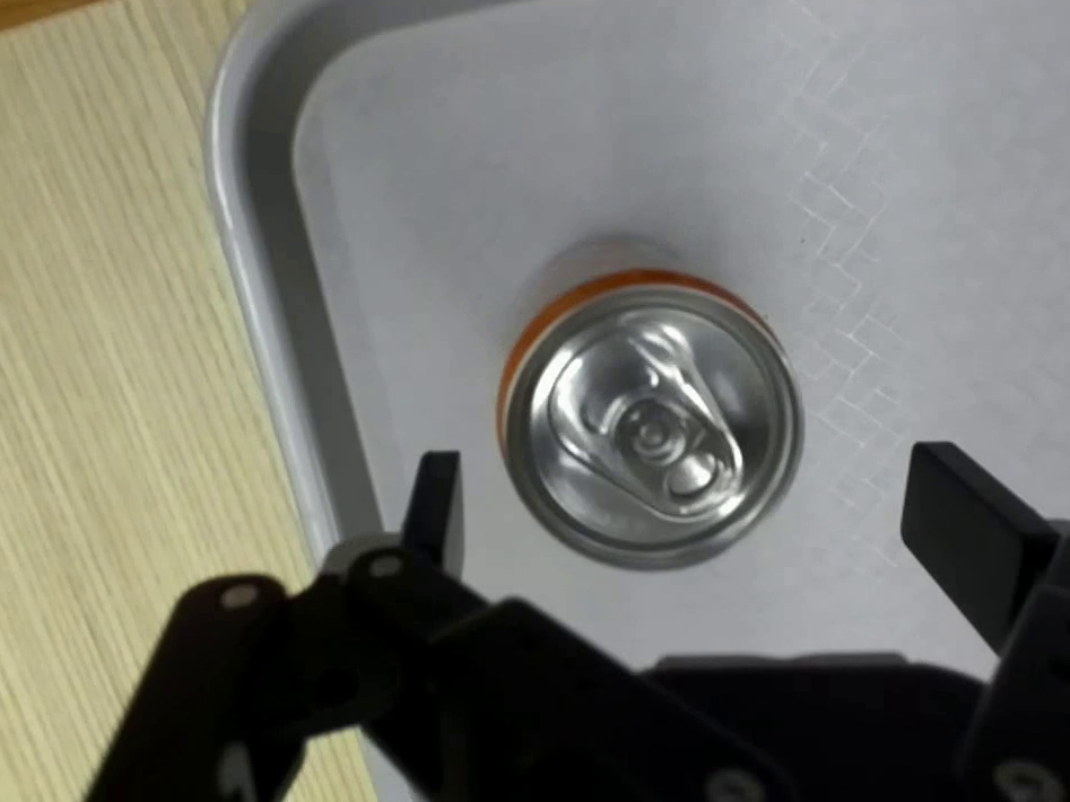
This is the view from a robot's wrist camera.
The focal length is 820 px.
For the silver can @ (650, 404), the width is 5.4 cm.
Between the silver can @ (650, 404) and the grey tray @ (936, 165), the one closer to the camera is the silver can.
